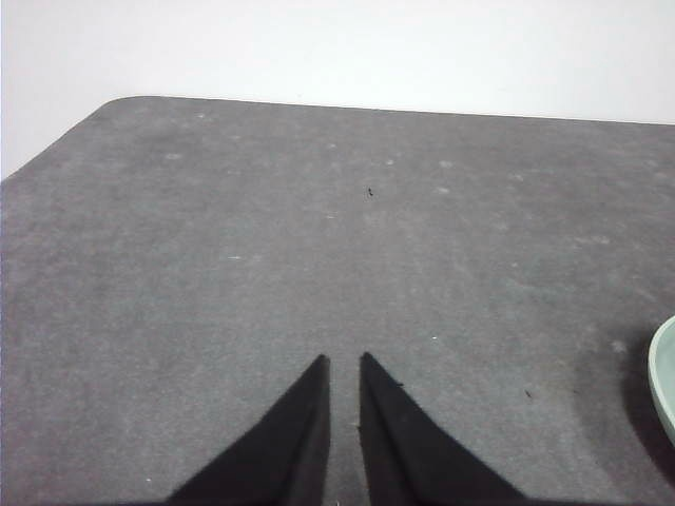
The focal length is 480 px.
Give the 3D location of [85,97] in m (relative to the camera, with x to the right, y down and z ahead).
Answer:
(-0.362, -0.218, 0.671)

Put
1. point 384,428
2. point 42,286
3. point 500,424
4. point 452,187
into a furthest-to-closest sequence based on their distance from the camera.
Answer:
1. point 452,187
2. point 42,286
3. point 500,424
4. point 384,428

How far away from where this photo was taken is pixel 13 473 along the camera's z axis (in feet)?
0.699

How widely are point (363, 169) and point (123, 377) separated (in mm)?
336

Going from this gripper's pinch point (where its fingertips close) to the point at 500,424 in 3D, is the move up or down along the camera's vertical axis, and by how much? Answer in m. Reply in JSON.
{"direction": "down", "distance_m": 0.060}

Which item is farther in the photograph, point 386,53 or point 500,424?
point 386,53

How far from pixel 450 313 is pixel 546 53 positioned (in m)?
0.523

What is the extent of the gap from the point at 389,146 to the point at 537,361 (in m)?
0.359

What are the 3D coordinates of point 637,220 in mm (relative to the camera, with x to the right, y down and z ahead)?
(280, -31, 461)

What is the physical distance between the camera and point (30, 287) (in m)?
0.322

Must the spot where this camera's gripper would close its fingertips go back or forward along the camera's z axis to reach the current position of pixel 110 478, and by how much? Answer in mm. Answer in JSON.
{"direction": "forward", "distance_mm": 92}

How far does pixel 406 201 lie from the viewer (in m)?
0.465

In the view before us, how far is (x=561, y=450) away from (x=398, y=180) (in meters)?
0.320

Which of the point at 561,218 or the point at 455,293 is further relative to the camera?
the point at 561,218

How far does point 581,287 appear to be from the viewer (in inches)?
14.28

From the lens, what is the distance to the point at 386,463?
83mm

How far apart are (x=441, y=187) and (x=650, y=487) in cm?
32.9

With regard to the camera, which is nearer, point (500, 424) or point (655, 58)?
point (500, 424)

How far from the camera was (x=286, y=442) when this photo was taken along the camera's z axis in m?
0.081

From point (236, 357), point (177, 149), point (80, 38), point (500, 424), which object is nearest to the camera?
point (500, 424)

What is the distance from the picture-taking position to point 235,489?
6.9 centimetres

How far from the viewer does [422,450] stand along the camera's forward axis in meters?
0.078

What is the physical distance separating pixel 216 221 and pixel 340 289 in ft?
0.447

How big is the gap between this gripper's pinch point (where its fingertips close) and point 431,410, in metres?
0.152

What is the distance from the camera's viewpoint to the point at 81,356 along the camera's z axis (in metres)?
0.274

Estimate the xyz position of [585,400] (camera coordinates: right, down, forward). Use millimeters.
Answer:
(135, 83, 271)

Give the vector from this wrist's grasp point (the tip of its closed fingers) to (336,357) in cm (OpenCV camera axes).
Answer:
(-0.6, 3.3, 16.2)
